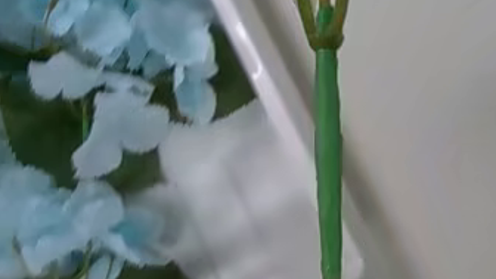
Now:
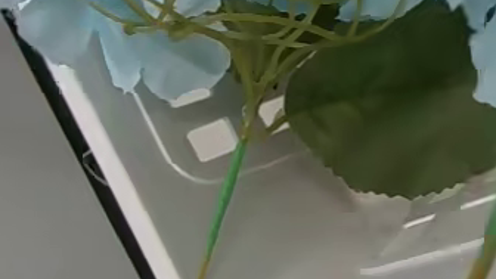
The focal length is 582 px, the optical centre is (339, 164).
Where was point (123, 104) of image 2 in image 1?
out of view
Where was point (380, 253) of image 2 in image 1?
out of view
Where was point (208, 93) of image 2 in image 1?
out of view
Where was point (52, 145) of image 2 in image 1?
out of view
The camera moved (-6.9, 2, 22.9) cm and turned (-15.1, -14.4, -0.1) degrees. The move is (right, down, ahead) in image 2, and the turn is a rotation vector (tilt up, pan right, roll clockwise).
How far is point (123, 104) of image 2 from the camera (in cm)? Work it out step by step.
Same point in image 1: out of view, so can't triangulate
Estimated depth ≈ 21.8 cm
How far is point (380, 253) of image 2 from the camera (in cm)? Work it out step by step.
Same point in image 1: out of view, so can't triangulate
Estimated depth ≈ 20.0 cm
